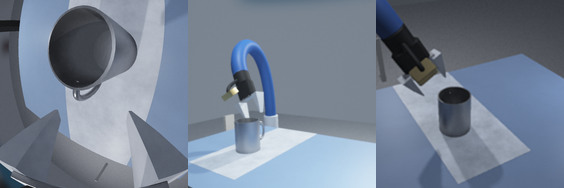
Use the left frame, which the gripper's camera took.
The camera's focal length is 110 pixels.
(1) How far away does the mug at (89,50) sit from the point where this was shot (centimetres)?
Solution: Looks like 19.4 cm.
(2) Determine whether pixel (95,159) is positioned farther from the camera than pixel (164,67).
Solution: yes
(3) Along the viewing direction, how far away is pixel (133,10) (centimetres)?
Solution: 14.0 cm or so.
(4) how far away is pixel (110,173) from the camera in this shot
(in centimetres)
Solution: It's 188.7 cm away.
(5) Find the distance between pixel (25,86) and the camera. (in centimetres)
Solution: Estimated at 45.6 cm.
